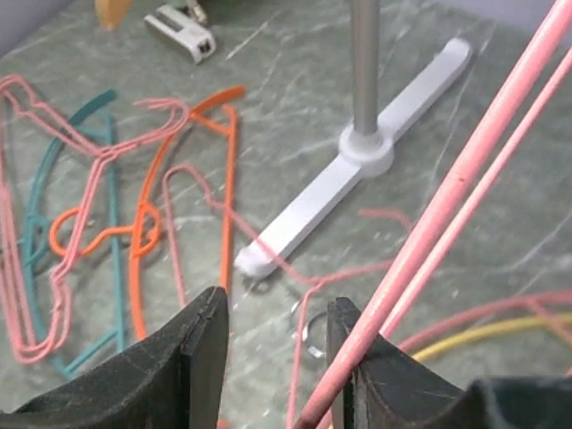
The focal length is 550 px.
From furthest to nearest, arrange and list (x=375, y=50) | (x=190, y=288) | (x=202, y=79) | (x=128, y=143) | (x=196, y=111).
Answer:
1. (x=202, y=79)
2. (x=196, y=111)
3. (x=128, y=143)
4. (x=190, y=288)
5. (x=375, y=50)

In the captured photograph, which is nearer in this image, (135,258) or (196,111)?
(135,258)

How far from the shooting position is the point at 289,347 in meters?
0.485

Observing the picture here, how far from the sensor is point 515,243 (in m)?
0.513

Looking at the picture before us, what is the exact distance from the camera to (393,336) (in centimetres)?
47.9

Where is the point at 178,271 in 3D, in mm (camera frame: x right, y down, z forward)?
(-106, 56, 537)

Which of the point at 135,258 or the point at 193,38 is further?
the point at 193,38

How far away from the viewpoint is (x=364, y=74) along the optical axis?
0.484 m

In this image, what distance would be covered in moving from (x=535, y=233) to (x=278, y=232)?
24.7cm

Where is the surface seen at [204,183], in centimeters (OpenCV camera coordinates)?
(-8.7, -3.2, 59.2)

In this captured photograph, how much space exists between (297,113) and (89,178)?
242 mm

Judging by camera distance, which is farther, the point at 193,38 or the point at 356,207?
the point at 193,38

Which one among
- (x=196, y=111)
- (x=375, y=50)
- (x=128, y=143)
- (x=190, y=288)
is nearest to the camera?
(x=375, y=50)

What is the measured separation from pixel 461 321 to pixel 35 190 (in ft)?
1.551

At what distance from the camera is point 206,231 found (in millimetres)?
562

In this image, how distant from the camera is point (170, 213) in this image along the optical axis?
578mm

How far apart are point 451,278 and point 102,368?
17.78 inches

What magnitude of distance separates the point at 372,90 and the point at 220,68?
262mm

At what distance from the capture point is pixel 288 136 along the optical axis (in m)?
0.619

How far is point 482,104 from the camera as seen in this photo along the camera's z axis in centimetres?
61.1

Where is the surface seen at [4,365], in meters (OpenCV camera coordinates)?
(-0.264, 0.142, 0.509)

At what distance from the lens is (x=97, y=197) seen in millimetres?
604

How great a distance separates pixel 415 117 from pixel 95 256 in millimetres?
371
